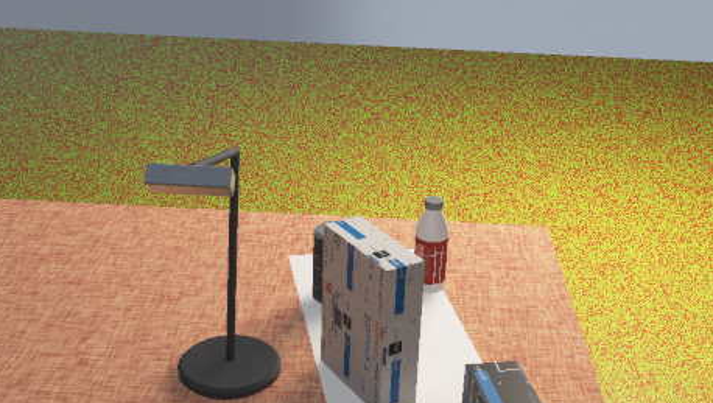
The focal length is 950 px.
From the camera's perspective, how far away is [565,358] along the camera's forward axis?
139.9 cm

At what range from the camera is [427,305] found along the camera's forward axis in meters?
1.53

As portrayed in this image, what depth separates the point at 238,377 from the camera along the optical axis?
1.30 meters

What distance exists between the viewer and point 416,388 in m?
1.28

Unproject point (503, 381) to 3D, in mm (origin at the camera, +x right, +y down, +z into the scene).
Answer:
(189, 231, 1224)

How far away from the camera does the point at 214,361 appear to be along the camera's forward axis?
133.2cm

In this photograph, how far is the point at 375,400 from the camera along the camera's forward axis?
4.123ft

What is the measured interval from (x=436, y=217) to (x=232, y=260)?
0.37 meters

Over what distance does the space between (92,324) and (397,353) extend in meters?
0.50

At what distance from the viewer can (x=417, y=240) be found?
1540 mm

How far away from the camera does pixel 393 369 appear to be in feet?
4.06

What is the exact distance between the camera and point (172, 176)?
993mm

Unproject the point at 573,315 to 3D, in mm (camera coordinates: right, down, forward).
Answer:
(346, 181, 1514)

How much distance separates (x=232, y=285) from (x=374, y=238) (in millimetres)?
212

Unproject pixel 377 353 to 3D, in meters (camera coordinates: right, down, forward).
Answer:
(0.027, 0.196, 1.230)
